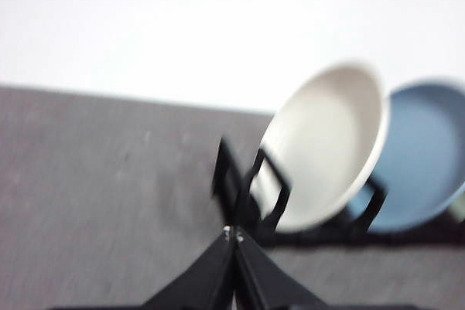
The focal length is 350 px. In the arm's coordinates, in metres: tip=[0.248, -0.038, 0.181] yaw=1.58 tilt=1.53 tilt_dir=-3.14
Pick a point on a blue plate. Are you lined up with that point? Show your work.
Blue plate: at (425, 165)
Going straight down, the gripper lands: below the picture
Gap right in the picture ≈ 0.241 m
Gap up in the picture ≈ 0.277 m
Picture right, in the arm's axes = (cos(yaw), sin(yaw)) = (cos(1.58), sin(1.58)) = (-0.009, 1.000)
Picture up, in the arm's axes = (-sin(yaw), cos(yaw)) = (-1.000, -0.009)
Move = gap right * picture right + gap up * picture up = 0.241 * (-0.009, 1.000) + 0.277 * (-1.000, -0.009) = (-0.279, 0.239) m
Goal = tip + move = (0.248, -0.038) + (-0.279, 0.239) = (-0.031, 0.201) m
Distance to move = sqrt((-0.279)^2 + 0.239^2) = 0.367 m
Lined up (within 0.02 m)? 0.367 >= 0.02, so no
